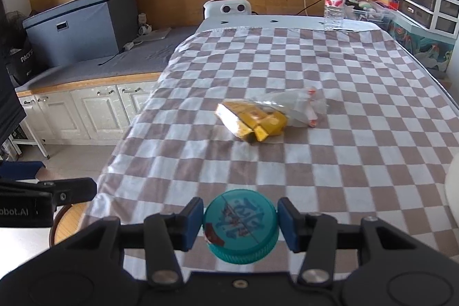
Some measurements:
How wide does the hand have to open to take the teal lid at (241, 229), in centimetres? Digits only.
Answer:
3.7
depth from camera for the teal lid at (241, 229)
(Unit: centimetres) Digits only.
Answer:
12.0
